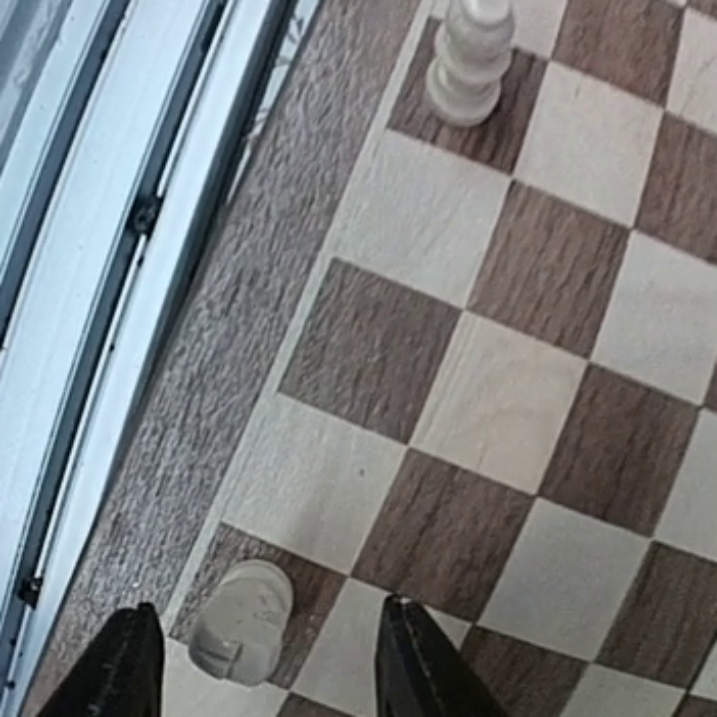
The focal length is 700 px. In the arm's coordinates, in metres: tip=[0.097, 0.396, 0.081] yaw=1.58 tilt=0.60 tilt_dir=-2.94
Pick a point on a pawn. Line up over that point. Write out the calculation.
Pawn: at (472, 39)
Spot straight below the gripper: (290, 564)
Offset right in the image ≈ 0.037 m
Offset up in the image ≈ 0.094 m
Image right, in the arm's axes = (cos(yaw), sin(yaw)) = (cos(1.58), sin(1.58)) = (-0.009, 1.000)
Image up, in the arm's axes = (-sin(yaw), cos(yaw)) = (-1.000, -0.009)
Move = offset right × image right + offset up × image up = 0.037 × (-0.009, 1.000) + 0.094 × (-1.000, -0.009) = (-0.094, 0.036) m
New position = tip + move = (0.097, 0.396) + (-0.094, 0.036) = (0.003, 0.432) m
Distance to move = √((-0.094)² + 0.036²) = 0.101 m
Lined up already (within 0.02 m)? 0.101 ≥ 0.02, so no
